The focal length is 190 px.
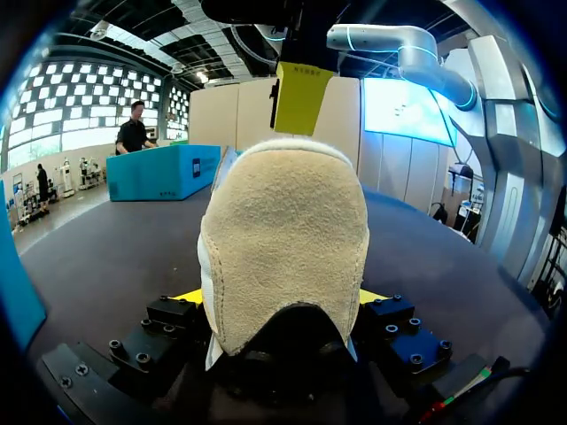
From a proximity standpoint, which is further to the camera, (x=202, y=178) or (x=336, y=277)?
(x=202, y=178)

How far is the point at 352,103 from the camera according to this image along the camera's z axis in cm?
180.5

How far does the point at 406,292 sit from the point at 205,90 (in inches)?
119.13

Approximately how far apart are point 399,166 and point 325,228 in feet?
8.562

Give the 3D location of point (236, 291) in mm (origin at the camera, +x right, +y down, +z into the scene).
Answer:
(-17, 28, 65)

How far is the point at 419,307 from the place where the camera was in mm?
125

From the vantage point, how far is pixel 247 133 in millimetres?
2267

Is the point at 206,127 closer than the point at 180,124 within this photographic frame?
Yes

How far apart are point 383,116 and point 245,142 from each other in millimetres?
1722

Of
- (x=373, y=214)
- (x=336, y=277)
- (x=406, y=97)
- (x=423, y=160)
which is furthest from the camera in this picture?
(x=423, y=160)

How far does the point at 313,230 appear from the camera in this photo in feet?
0.217

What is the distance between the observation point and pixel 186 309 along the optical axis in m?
0.069

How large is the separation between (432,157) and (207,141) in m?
3.216

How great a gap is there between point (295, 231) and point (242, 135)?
253.7 centimetres

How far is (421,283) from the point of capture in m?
0.157

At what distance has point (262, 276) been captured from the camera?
0.064 m

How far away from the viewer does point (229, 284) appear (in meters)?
0.066

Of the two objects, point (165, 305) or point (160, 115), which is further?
point (160, 115)

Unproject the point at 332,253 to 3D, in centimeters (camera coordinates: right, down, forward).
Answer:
(1.9, 1.4, 6.7)

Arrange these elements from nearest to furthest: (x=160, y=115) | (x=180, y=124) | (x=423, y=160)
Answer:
1. (x=423, y=160)
2. (x=160, y=115)
3. (x=180, y=124)

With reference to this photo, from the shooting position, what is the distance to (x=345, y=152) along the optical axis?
2057 mm

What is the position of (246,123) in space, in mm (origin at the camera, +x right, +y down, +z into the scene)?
(-462, -1231, 2220)
